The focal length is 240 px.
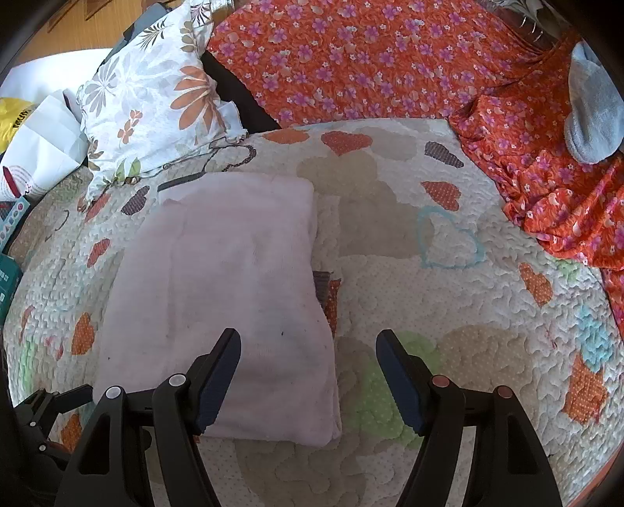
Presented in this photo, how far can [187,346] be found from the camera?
0.14 meters

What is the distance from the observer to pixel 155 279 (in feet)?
0.54

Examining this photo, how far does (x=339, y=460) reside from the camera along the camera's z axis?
0.12 meters

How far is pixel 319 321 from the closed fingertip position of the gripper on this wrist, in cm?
1.9

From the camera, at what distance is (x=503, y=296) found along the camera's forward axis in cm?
18.2

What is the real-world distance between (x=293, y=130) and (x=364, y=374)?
440 millimetres

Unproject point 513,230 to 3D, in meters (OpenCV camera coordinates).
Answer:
(0.270, -0.050, 0.229)

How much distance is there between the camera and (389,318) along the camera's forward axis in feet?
0.61

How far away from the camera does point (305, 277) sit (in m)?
0.17

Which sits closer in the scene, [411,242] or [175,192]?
[411,242]

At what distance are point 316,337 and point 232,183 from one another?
0.21 metres

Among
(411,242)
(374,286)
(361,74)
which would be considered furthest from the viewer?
(361,74)

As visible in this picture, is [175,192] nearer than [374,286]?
No

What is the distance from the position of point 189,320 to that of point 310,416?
10.1 cm

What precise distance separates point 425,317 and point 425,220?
12.2 centimetres

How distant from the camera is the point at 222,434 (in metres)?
0.13

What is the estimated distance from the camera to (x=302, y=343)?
139mm

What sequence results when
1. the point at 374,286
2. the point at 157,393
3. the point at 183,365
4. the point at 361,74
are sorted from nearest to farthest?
the point at 157,393 < the point at 183,365 < the point at 374,286 < the point at 361,74

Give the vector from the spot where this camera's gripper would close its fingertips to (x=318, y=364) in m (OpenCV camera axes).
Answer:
(0.005, 0.021, 0.005)

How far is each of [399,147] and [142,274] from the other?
1.290ft

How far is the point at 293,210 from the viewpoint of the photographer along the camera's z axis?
0.712ft

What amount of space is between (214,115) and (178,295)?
39.4 centimetres

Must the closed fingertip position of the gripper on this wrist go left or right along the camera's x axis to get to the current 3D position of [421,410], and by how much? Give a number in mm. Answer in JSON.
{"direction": "right", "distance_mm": 34}

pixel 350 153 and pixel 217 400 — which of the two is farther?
pixel 350 153

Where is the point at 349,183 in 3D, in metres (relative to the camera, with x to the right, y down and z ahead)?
(0.053, -0.108, 0.292)

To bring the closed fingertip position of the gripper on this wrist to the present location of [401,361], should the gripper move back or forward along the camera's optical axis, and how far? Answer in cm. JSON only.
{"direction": "back", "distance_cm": 4.8}

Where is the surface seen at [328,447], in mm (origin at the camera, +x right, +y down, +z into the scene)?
(14, 121, 128)
